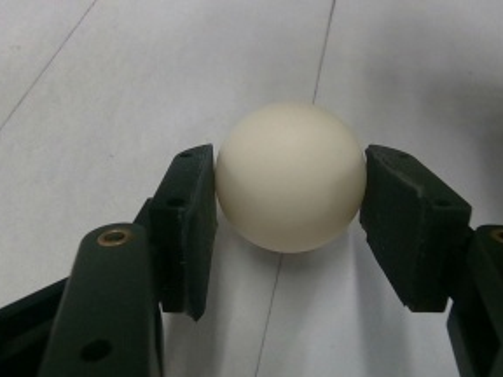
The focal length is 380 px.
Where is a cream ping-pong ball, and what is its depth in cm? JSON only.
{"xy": [289, 175], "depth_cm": 8.0}
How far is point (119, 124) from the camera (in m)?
0.126
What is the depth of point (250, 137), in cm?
8.8
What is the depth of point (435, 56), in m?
0.182
